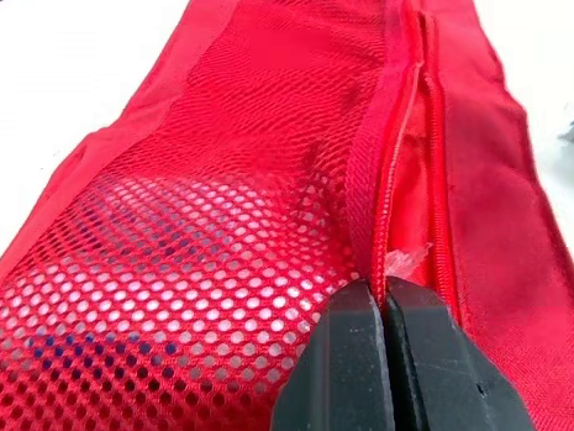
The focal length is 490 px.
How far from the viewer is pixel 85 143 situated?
0.193m

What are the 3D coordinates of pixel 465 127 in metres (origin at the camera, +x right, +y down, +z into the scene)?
(0.063, -0.031, 0.167)

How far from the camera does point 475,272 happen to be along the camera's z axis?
0.128 m

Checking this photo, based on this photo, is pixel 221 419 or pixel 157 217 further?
pixel 157 217

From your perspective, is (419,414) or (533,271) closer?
(419,414)

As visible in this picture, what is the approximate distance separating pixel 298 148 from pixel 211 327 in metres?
0.064

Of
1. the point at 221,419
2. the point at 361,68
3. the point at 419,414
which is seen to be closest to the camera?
the point at 419,414

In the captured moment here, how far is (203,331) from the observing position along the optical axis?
104 millimetres

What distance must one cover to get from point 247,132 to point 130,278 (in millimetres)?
65

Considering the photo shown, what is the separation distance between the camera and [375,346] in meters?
0.065

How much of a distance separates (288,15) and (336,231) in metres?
0.130

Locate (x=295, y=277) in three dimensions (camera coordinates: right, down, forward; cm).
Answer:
(0.2, 1.4, 11.1)

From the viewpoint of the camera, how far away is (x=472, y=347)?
0.066 meters

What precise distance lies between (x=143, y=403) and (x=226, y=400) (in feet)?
0.056

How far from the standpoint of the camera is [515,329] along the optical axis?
0.384 feet

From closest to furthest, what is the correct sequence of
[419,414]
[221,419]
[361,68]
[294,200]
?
[419,414] < [221,419] < [294,200] < [361,68]

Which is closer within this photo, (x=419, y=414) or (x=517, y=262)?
(x=419, y=414)

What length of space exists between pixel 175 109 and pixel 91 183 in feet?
0.148

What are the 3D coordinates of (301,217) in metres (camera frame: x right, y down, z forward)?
(0.004, 0.001, 0.123)

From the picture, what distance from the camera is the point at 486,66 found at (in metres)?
0.198

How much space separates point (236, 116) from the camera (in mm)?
170

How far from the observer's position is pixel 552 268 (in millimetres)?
131

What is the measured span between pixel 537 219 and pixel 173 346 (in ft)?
0.374
